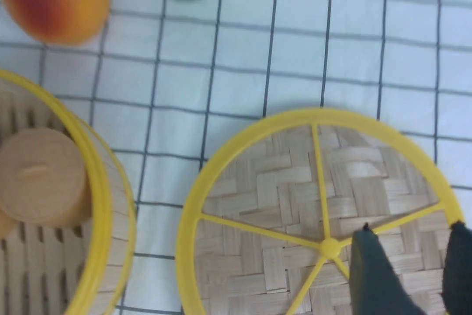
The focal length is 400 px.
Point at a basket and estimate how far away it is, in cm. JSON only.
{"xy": [96, 184], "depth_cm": 27.1}
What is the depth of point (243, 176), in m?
0.315
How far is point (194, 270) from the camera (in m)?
0.305
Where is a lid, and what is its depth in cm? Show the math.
Location: (275, 184)
Edges: (182, 211), (461, 211)
Size in pixels = 461 - 182 = 279 px
Real size ≈ 22.0 cm
Depth = focal length * real size / size in pixels = 400 * 22.0 / 279 = 31.5 cm
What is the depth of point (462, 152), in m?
0.341
